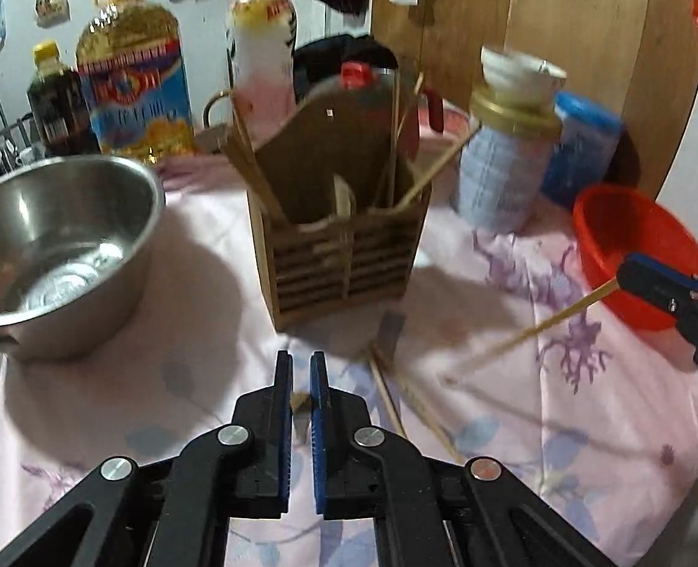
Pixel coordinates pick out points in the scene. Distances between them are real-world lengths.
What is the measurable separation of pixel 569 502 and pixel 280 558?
244mm

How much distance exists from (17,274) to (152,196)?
0.21 meters

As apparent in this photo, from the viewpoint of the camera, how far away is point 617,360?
0.34 m

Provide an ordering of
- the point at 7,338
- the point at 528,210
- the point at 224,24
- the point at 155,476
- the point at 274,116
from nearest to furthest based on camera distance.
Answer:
the point at 155,476
the point at 7,338
the point at 528,210
the point at 274,116
the point at 224,24

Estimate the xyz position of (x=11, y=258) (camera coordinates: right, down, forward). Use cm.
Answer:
(-39.9, -2.6, 31.2)

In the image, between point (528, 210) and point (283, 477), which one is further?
point (528, 210)

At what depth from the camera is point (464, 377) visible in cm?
33.3

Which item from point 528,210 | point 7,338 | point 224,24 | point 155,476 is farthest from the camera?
point 224,24

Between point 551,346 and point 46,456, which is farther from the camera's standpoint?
point 551,346

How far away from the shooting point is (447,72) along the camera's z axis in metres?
0.86

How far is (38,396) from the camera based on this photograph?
0.25m

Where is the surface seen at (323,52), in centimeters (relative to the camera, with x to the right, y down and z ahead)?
(-4.5, -53.5, 75.1)

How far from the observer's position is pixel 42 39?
4.450 ft

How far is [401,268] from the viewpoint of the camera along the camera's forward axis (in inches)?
14.21

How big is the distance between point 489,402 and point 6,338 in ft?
1.39

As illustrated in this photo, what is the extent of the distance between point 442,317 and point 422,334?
0.109 ft

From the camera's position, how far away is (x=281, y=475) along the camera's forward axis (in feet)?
0.23

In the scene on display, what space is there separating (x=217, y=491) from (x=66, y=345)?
29.6cm

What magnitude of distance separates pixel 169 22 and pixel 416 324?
51.5cm

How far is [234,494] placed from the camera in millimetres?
66

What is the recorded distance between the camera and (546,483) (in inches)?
10.27

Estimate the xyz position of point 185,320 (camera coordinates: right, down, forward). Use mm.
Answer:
(-160, 38, 345)

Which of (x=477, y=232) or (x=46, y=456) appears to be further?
(x=477, y=232)
